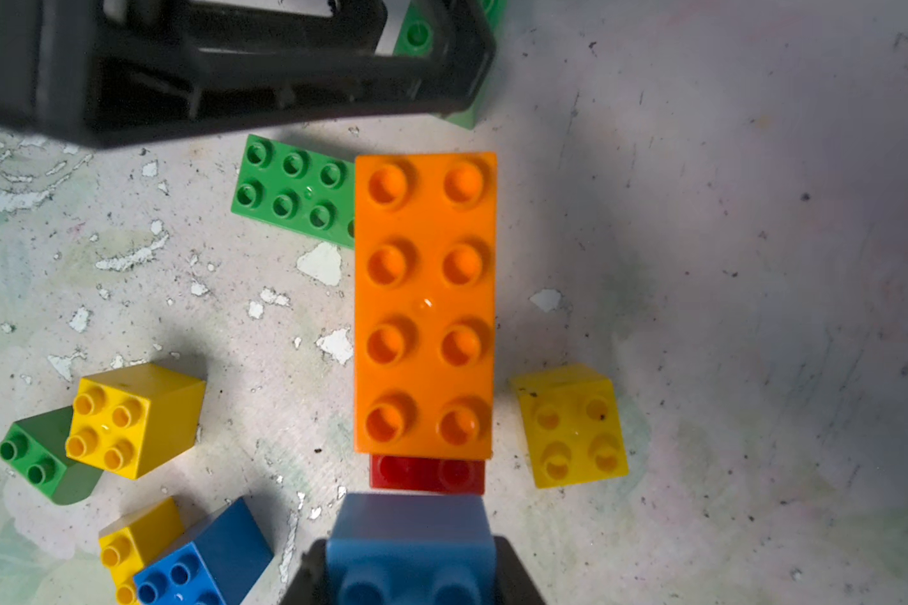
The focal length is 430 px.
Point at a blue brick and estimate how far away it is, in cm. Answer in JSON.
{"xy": [410, 584], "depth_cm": 7.9}
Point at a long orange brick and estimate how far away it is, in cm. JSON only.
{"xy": [424, 305], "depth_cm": 9.4}
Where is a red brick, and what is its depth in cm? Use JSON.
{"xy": [426, 475], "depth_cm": 10.7}
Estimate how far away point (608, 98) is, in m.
0.183
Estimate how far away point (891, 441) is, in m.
0.173
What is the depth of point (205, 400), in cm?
20.8
